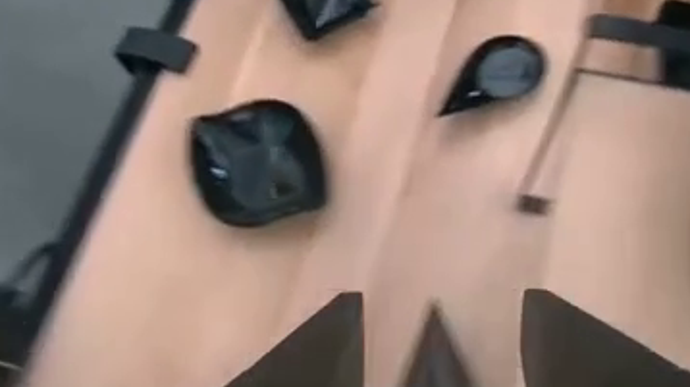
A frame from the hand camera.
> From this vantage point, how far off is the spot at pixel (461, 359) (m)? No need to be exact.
0.35m.
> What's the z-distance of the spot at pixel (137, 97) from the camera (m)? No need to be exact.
0.47m.
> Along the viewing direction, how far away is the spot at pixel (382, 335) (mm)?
371mm.
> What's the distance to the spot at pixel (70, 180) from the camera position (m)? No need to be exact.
1.41m.
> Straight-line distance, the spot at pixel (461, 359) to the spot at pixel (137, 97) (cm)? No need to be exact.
30cm.
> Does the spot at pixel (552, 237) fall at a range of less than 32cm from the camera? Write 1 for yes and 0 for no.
1
